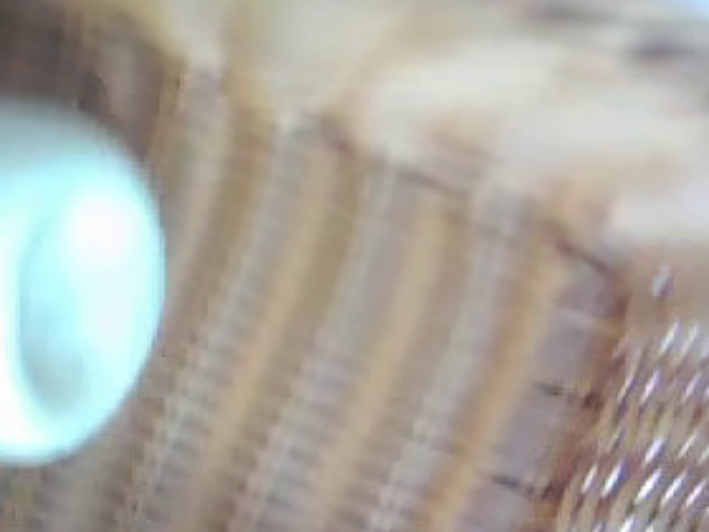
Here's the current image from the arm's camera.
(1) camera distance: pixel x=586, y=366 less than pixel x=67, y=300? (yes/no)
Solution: no
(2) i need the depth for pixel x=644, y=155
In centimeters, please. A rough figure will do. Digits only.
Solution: 21
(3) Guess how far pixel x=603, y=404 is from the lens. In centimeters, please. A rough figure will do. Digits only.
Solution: 27
